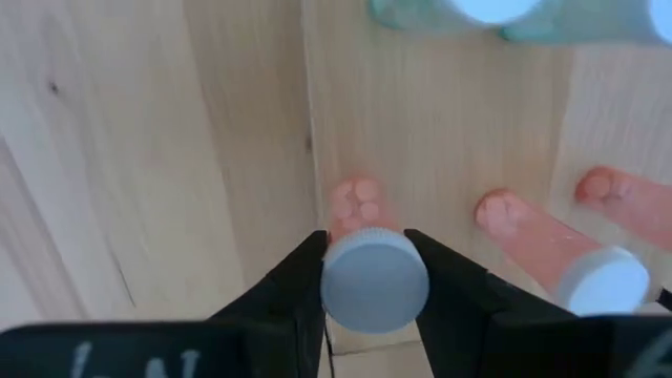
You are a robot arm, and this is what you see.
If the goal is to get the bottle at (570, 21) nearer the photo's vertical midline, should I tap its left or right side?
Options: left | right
right
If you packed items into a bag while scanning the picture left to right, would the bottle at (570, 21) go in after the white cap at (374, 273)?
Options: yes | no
yes
